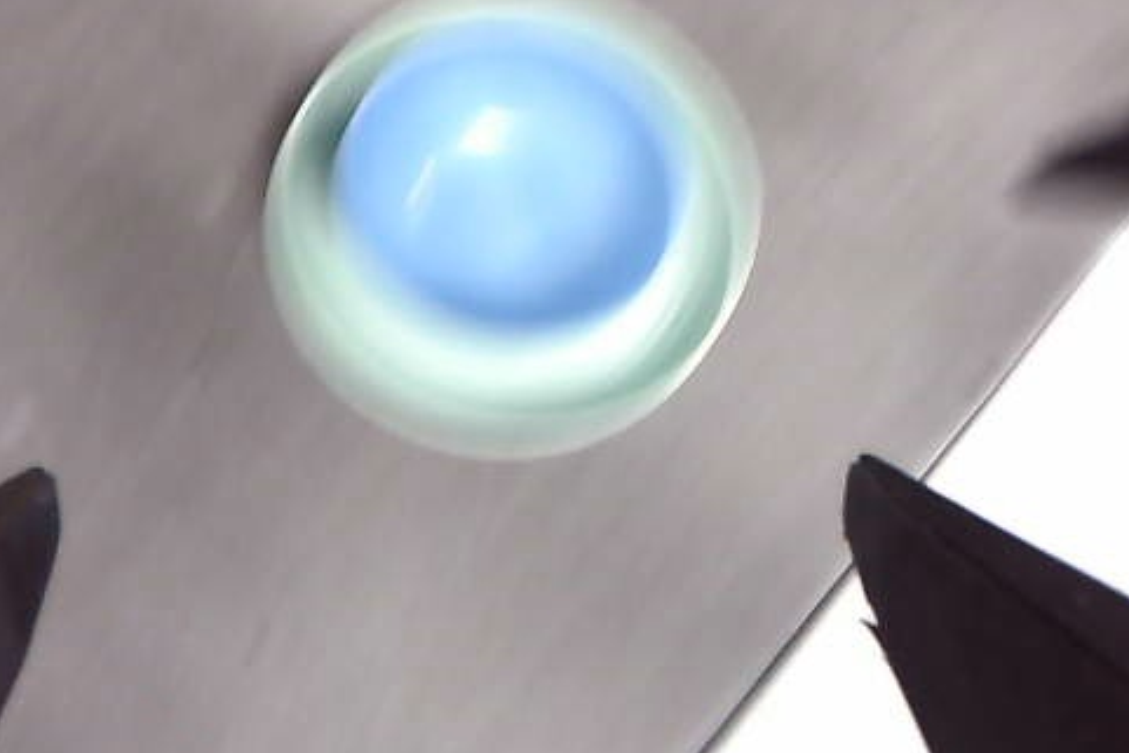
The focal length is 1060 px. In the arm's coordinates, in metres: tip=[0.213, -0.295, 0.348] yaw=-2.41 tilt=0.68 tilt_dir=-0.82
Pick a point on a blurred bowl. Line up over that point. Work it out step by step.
Blurred bowl: at (503, 184)
Where the gripper would land: (478, 567)
Error right in the image ≈ 0.014 m
Error up in the image ≈ 0.162 m
Image right, in the arm's axes = (cos(yaw), sin(yaw)) = (cos(-2.41), sin(-2.41)) = (-0.744, -0.668)
Image up, in the arm's axes = (-sin(yaw), cos(yaw)) = (0.668, -0.744)
Move = error right × image right + error up × image up = 0.014 × (-0.744, -0.668) + 0.162 × (0.668, -0.744) = (0.098, -0.130) m
New position = tip + move = (0.213, -0.295) + (0.098, -0.130) = (0.311, -0.425) m
Length of the move = √(0.098² + (-0.130)²) = 0.163 m
Lined up to begin with (within 0.02 m)? 0.163 ≥ 0.02, so no
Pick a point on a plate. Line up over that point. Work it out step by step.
Plate: at (369, 355)
Where the gripper would land: (478, 567)
Error right in the image ≈ -0.044 m
Error up in the image ≈ 0.086 m
Image right, in the arm's axes = (cos(yaw), sin(yaw)) = (cos(-2.41), sin(-2.41)) = (-0.744, -0.668)
Image up, in the arm's axes = (-sin(yaw), cos(yaw)) = (0.668, -0.744)
Move = error right × image right + error up × image up = -0.044 × (-0.744, -0.668) + 0.086 × (0.668, -0.744) = (0.090, -0.035) m
New position = tip + move = (0.213, -0.295) + (0.090, -0.035) = (0.303, -0.330) m
Length of the move = √(0.090² + (-0.035)²) = 0.097 m
Lined up to begin with (within 0.02 m)? 0.097 ≥ 0.02, so no
